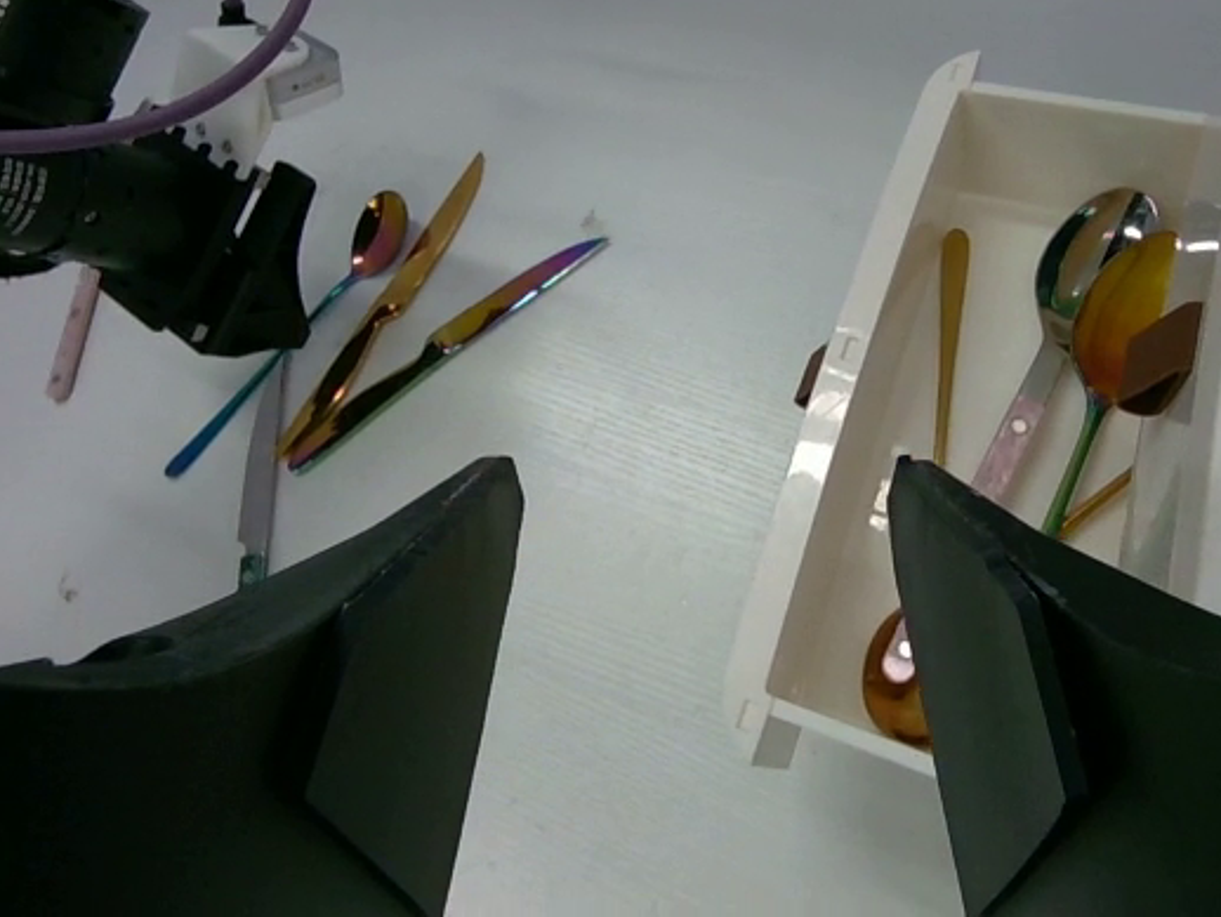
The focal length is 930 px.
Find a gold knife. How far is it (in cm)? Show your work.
Location: (338, 380)
Endpoints: (286, 456), (485, 166)
Span in the image = √((485 - 286)² + (456 - 166)²) = 352 px
True span ≈ 20.7 cm
Distance from the camera = focal length × true span / span in the image = 930 × 20.7 / 352 = 54.7 cm
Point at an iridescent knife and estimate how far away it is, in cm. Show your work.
Location: (449, 340)
Endpoints: (288, 462), (584, 241)
Span in the image = √((584 - 288)² + (462 - 241)²) = 369 px
True span ≈ 20.6 cm
Distance from the camera = focal length × true span / span in the image = 930 × 20.6 / 369 = 51.9 cm
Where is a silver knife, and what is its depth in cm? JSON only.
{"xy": [260, 491], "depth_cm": 51.1}
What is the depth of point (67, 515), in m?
0.531
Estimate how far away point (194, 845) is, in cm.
6.1
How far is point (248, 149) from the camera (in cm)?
41.8
